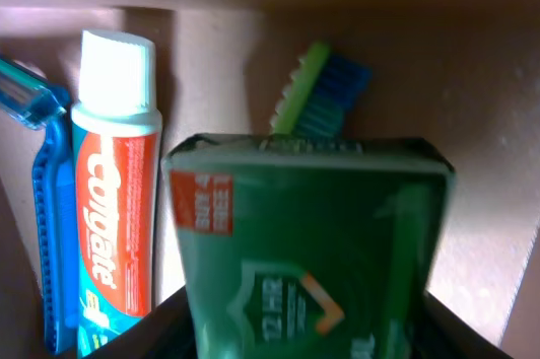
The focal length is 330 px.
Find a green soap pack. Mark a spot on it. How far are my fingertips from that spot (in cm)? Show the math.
Where the fingertips would meet: at (303, 295), depth ~ 9.5 cm
Green soap pack: at (309, 215), depth ~ 5.9 cm
Ahead = object depth - fingertip depth = 5.9 - 9.5 = -3.6 cm
Right of the fingertips ~ 0.1 cm
Down from the fingertips ~ -2.8 cm
Straight-line distance = sqrt(ahead**2 + right**2 + down**2) = sqrt((-3.6)**2 + 0.1**2 + (-2.8)**2) = 4.6 cm
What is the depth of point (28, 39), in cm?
9.6
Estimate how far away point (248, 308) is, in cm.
6.4
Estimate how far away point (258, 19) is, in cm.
9.0
